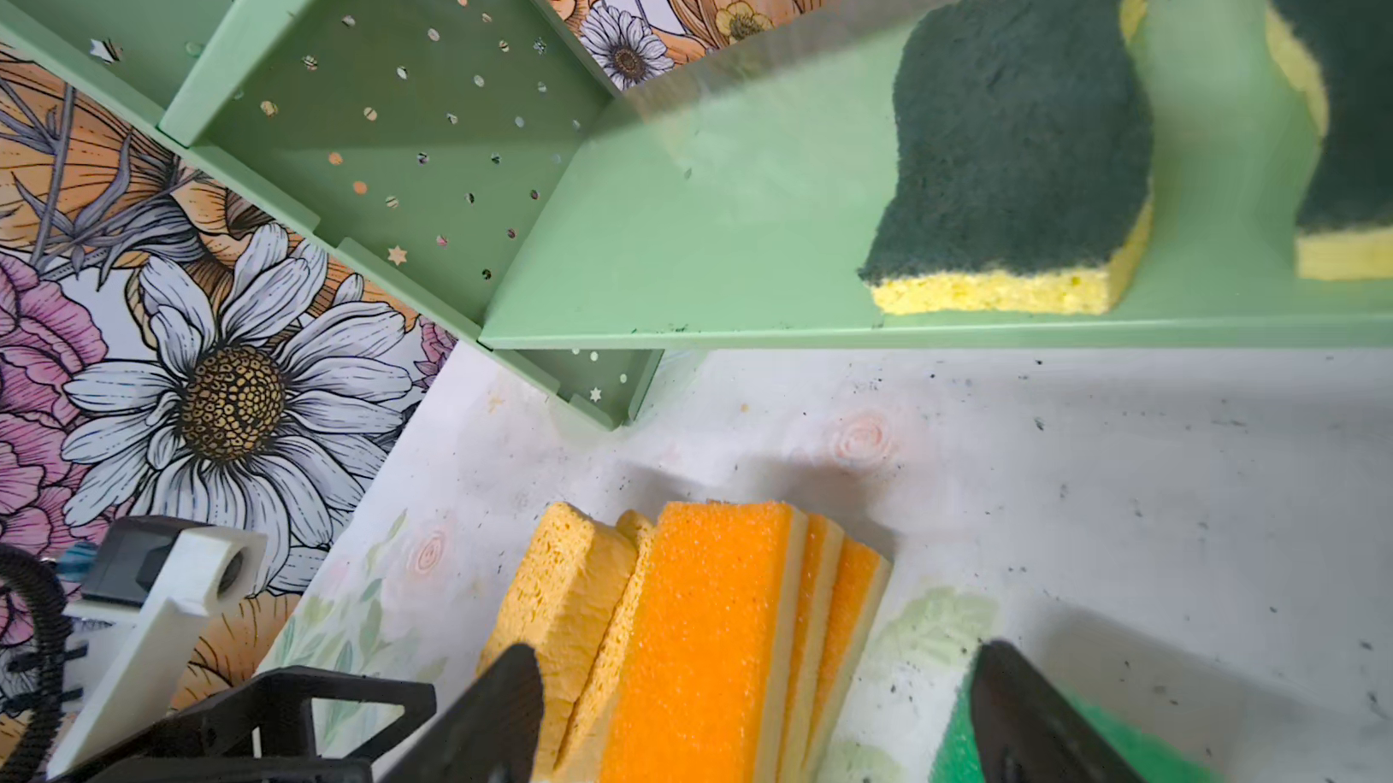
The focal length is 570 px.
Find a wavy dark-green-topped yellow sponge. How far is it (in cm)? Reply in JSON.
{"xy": [1014, 221], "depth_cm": 14.2}
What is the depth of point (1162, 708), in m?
0.19
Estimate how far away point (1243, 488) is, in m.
0.21
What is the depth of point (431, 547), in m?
0.48
